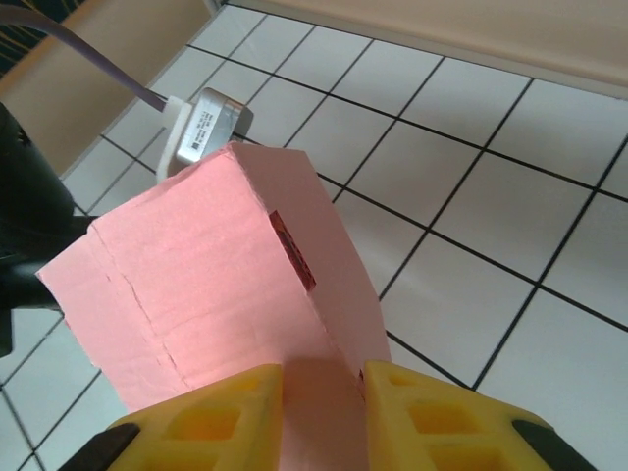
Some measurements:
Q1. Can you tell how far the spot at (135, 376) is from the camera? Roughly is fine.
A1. 4 inches or so.

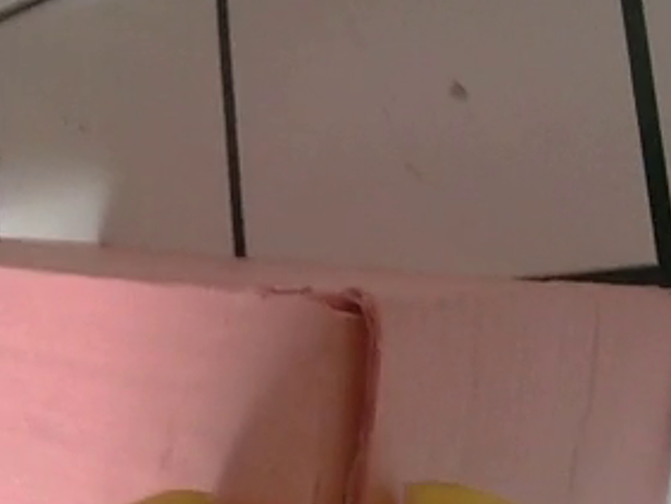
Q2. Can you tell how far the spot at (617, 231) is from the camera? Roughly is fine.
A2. 7 inches or so.

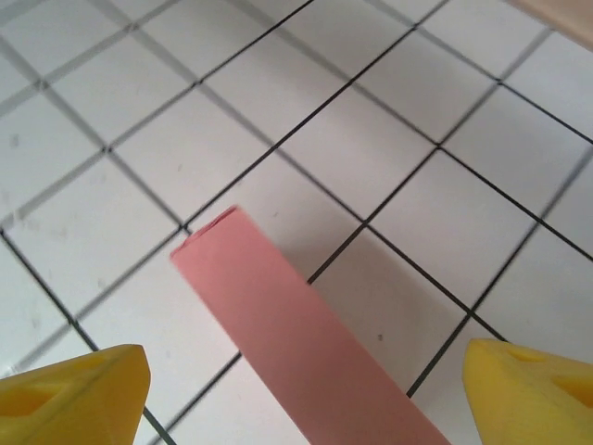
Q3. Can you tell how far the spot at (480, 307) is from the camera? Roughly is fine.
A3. 10 inches or so.

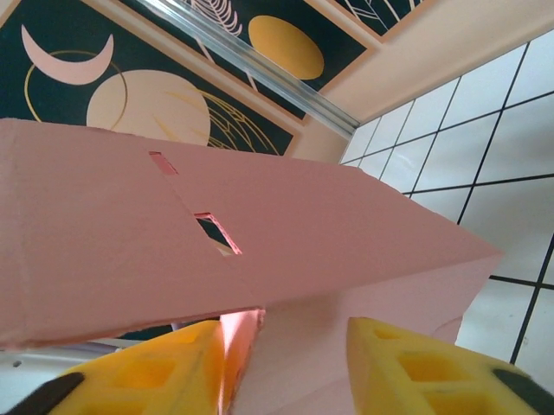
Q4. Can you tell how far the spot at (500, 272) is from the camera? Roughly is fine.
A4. 11 inches or so.

